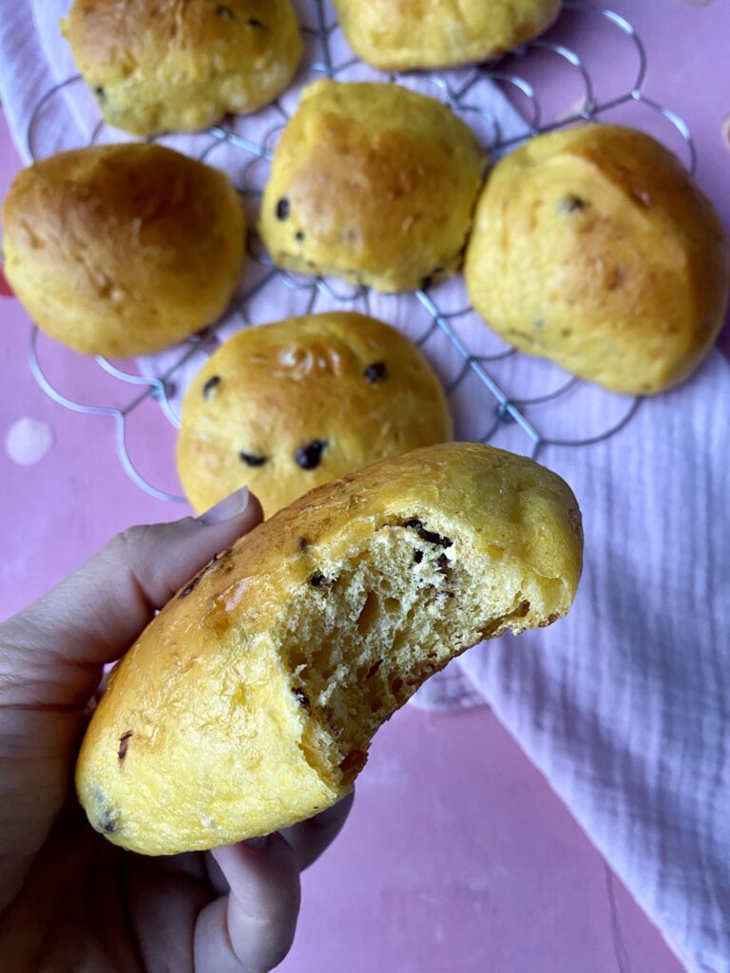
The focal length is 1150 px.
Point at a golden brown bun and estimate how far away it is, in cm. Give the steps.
Position in the image: (321, 642)
Endpoints: (87, 813), (547, 471)
Size in pixels = sqrt((547 - 87)^2 + (813 - 471)^2) = 573 px
Actual size: about 9.2 cm
Depth = focal length * actual size / size in pixels = 1150 * 9.2 / 573 = 18.5 cm
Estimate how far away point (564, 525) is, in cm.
18.2
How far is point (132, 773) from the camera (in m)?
0.198
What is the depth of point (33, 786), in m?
0.234
